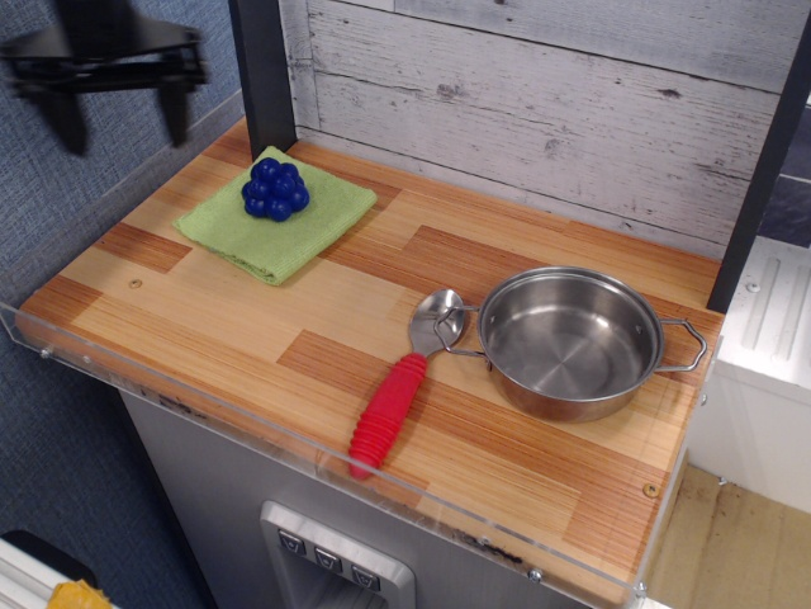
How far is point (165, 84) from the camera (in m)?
0.408
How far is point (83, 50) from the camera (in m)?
0.386
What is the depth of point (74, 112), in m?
0.430
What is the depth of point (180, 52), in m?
0.412
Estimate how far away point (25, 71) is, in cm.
39.9
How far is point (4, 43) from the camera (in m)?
0.393
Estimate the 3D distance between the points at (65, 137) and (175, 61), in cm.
7.8
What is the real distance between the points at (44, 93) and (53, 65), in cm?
2.2
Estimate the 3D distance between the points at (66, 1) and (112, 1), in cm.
2.0
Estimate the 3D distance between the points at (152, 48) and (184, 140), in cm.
6.0
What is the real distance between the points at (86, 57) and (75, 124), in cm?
5.2
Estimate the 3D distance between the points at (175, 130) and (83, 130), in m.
0.057
